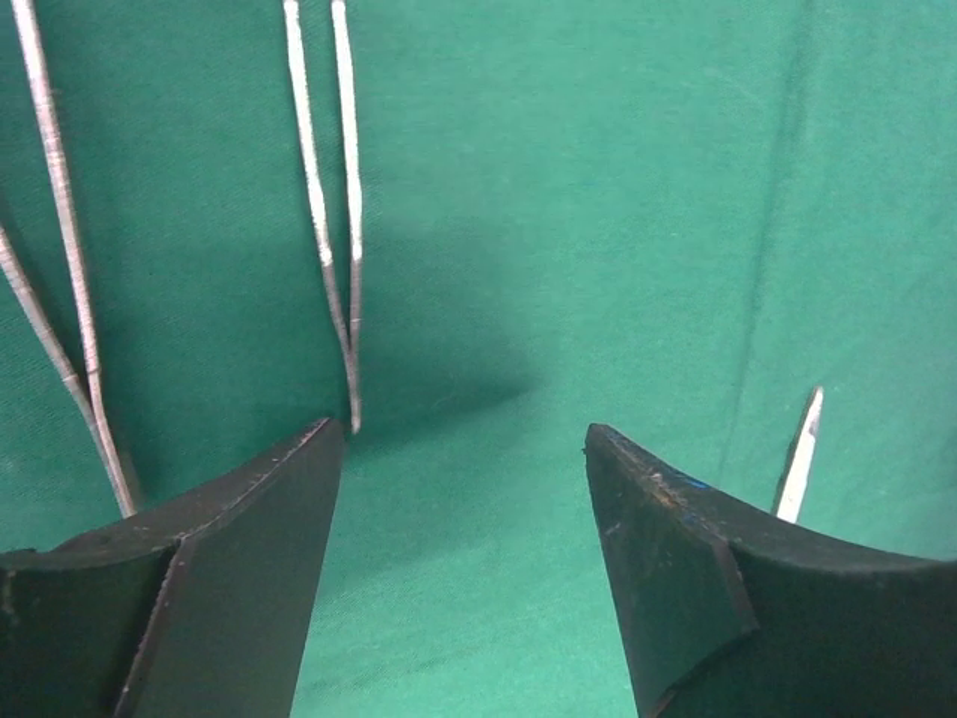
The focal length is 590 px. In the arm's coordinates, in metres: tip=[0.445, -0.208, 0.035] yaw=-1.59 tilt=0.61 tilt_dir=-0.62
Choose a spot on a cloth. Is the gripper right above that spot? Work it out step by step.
Cloth: pixel (652, 220)
Where the gripper would land: (448, 418)
Gap right in the picture: about 0.057 m
Gap up in the picture: about 0.050 m
Picture right, in the arm's axes = (cos(yaw), sin(yaw)) = (cos(-1.59), sin(-1.59)) = (-0.019, -1.000)
Picture up, in the arm's axes = (-sin(yaw), cos(yaw)) = (1.000, -0.019)
Move = gap right * picture right + gap up * picture up = 0.057 * (-0.019, -1.000) + 0.050 * (1.000, -0.019) = (0.049, -0.058) m
New position = tip + move = (0.445, -0.208) + (0.049, -0.058) = (0.494, -0.266) m
Distance to move = sqrt(0.049^2 + (-0.058)^2) = 0.076 m
Lined up (within 0.02 m)? 0.076 >= 0.02, so no
